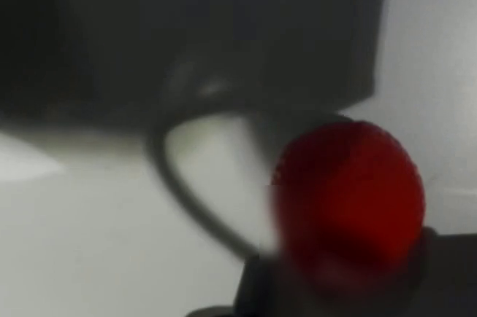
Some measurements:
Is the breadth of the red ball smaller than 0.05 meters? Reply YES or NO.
YES
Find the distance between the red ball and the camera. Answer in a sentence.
Its depth is about 0.132 meters.
